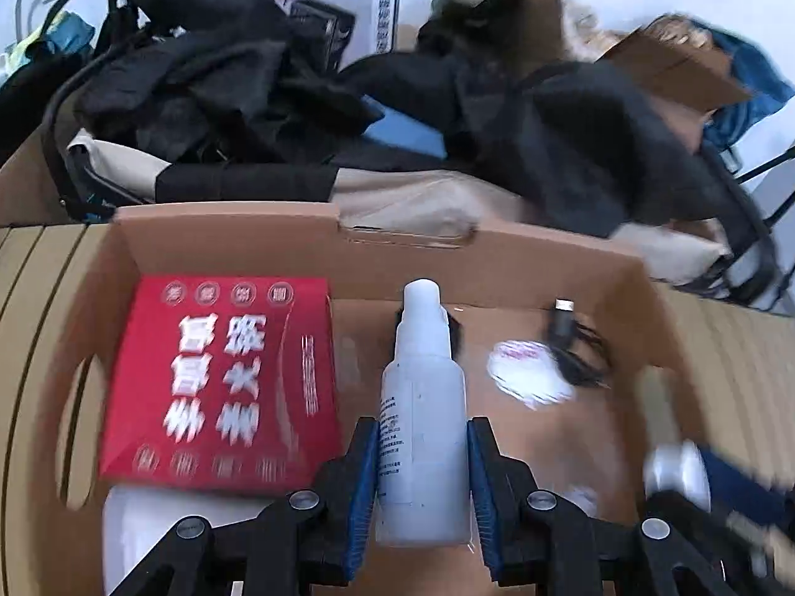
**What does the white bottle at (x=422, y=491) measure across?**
Maybe 26 mm.

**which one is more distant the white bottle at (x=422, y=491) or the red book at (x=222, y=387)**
That would be the red book.

